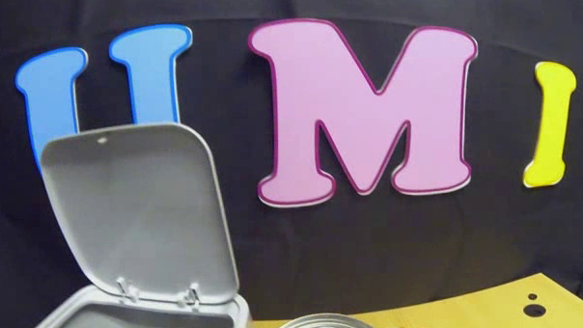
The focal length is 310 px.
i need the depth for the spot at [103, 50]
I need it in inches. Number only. 15.3
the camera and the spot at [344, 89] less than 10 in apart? no
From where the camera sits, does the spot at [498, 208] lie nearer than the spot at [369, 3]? no
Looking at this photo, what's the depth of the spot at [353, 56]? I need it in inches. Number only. 16.3
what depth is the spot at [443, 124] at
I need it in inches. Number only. 17.3
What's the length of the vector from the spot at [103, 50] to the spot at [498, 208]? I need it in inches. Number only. 30.0
